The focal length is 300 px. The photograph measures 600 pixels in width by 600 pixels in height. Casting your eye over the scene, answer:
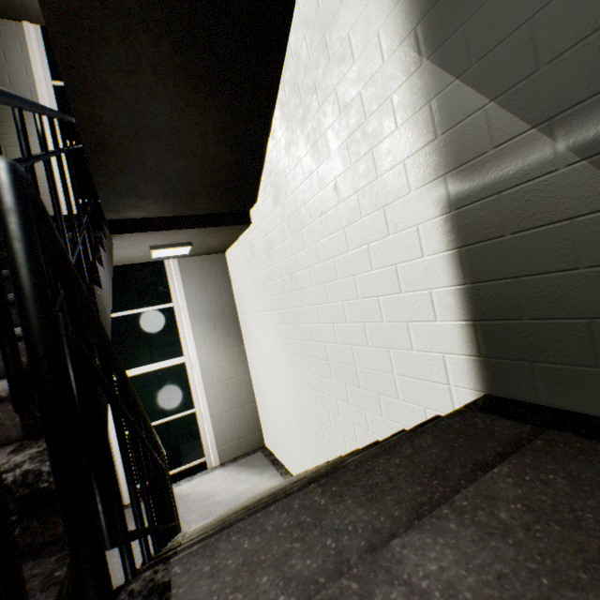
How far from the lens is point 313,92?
2.09 metres

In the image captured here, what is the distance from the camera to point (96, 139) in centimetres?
227

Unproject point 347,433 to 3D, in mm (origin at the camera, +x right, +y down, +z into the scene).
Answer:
(404, 1140, 2561)

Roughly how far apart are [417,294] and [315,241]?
107cm

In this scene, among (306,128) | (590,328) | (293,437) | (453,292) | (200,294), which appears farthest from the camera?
(200,294)

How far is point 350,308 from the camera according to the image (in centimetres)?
218

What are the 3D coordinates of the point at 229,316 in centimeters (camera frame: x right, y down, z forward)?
(-119, 28, 505)

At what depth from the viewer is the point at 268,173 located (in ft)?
9.81

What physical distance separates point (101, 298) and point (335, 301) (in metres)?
1.53

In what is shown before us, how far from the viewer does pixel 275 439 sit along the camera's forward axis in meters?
4.55

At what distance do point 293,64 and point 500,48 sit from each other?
1.64m

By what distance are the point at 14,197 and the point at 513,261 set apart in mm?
1465

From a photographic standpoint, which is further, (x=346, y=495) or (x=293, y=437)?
(x=293, y=437)

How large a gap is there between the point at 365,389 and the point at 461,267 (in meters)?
1.19

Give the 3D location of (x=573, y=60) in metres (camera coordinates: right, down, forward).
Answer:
(0.83, -0.73, 0.91)

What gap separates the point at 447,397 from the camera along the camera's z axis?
1.56 meters

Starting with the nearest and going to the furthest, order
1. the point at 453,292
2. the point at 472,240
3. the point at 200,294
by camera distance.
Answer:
the point at 472,240
the point at 453,292
the point at 200,294

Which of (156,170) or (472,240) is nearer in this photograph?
(472,240)

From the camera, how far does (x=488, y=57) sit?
43.6 inches

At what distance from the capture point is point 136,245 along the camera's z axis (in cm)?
357

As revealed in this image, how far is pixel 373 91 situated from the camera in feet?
5.30

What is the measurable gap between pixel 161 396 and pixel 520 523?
492cm
